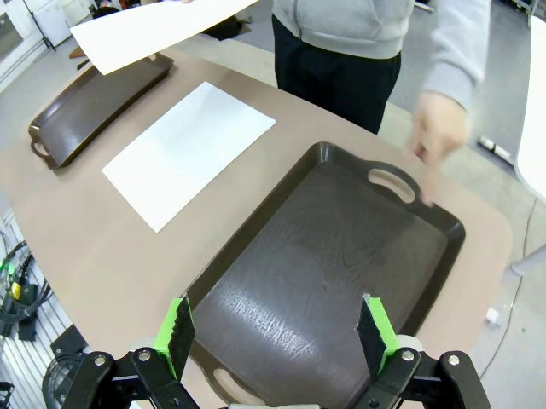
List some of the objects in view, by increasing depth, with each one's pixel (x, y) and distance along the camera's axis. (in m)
1. dark brown serving tray: [276, 309], 0.412 m
2. dark brown serving tray: [93, 100], 0.663 m

